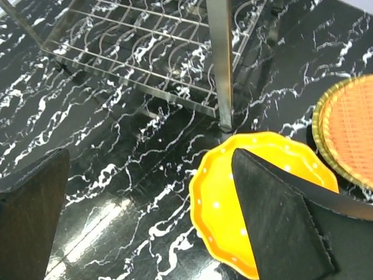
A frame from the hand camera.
Prompt: In which lateral direction, left or right, does the orange dotted scalloped plate at (218, 197) sit relative to the gripper?
Response: Aligning the TCP with the orange dotted scalloped plate at (218, 197) requires a shift to the right.

Prompt: Relative to my fingertips, how far to the side is the round woven plate at (364, 133)?
Response: The side-to-side move that centers the gripper on the round woven plate at (364, 133) is 30.1 cm right.

Prompt: remaining TCP advance to the round woven plate at (364, 133)?
Response: The remaining forward travel before the fingers are even with the round woven plate at (364, 133) is 16.9 cm.

Prompt: distance from camera to the orange dotted scalloped plate at (218, 197)?
Response: Along the camera's viewing axis, the orange dotted scalloped plate at (218, 197) is 43.6 cm out.

